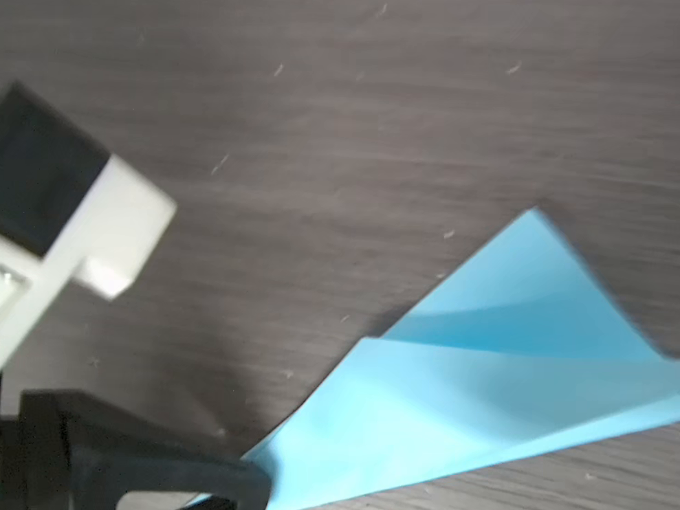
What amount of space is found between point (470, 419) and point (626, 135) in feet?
0.343

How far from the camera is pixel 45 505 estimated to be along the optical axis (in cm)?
10.0

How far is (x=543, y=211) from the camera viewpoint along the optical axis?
162mm

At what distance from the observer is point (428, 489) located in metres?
0.164

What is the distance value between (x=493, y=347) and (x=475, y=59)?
9.7cm

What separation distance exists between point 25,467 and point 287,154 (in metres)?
0.130

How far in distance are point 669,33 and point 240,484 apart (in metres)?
0.206

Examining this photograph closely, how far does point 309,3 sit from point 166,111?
0.238 feet

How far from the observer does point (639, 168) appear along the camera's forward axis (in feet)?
0.509

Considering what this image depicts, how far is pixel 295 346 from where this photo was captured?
0.183 meters

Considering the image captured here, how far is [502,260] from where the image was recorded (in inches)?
6.45

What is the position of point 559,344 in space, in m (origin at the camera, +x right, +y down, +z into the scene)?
(0.076, 0.029, 0.156)

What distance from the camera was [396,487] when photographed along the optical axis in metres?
0.167

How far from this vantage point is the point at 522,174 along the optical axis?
0.165 meters

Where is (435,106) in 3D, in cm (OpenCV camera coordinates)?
(3.5, -5.0, 17.5)

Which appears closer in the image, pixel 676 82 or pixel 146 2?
pixel 676 82

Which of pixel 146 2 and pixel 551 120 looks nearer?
pixel 551 120

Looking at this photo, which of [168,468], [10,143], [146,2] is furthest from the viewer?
[146,2]

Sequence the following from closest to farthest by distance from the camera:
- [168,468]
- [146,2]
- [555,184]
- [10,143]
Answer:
[10,143]
[168,468]
[555,184]
[146,2]

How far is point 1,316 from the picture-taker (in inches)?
4.42

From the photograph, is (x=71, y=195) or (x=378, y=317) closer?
(x=71, y=195)

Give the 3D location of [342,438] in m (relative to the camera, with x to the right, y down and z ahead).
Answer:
(0.001, 0.067, 0.172)
